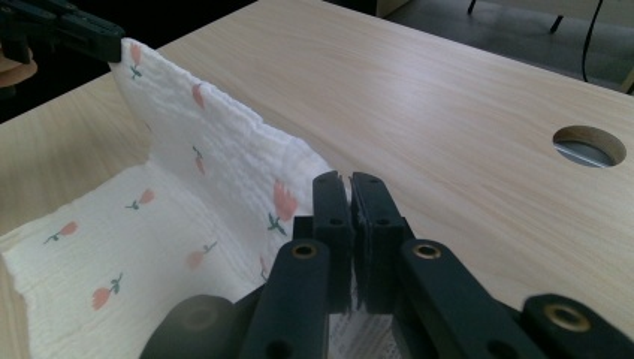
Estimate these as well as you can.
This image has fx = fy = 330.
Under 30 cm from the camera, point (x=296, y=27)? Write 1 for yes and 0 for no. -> 0
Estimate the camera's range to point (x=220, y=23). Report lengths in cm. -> Around 55.5 cm.
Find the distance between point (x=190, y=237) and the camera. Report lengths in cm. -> 27.1 cm, roughly.
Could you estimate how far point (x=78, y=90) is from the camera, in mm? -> I'd say 482 mm.
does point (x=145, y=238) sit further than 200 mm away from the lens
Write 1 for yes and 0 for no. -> 1
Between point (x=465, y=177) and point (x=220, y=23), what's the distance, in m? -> Around 0.486 m, point to point.
